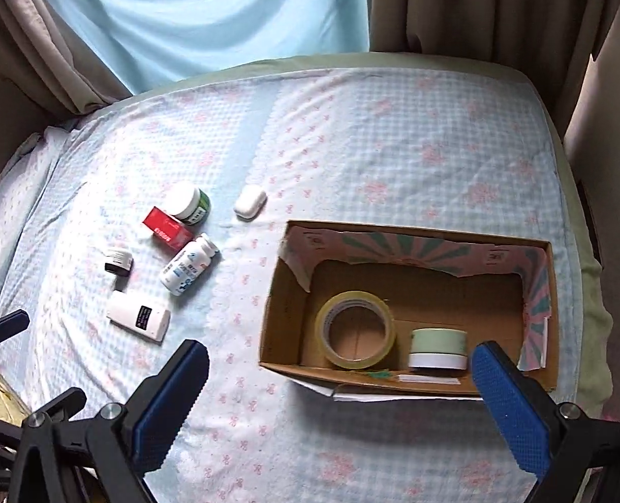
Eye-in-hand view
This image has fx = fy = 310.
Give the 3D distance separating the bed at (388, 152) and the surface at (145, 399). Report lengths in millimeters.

Estimated: 512 millimeters.

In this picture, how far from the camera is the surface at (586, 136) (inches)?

Looks like 20.0 inches.

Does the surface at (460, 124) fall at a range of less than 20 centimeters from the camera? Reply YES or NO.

NO.

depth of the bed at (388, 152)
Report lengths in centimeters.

It's 50.3 centimeters away.

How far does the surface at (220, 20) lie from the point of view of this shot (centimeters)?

About 80.8 centimeters from the camera.

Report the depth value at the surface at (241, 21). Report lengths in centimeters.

It's about 81.0 centimeters away.

